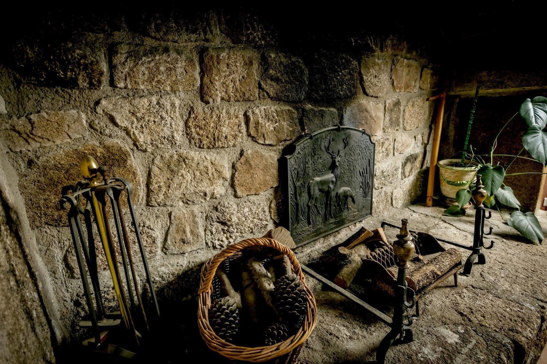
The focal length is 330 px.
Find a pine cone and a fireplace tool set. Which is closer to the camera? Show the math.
Pine cone: at (290, 300), depth ≈ 107.6 cm
Fireplace tool set: at (85, 244), depth ≈ 86.2 cm
Comparison: 86.2 < 107.6
Closer: fireplace tool set
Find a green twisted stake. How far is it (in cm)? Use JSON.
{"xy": [470, 124], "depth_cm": 212.5}
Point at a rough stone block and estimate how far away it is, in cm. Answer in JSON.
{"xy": [69, 175], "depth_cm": 107.1}
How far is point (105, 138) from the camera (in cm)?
110.2
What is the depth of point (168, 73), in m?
1.159
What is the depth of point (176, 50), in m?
1.161
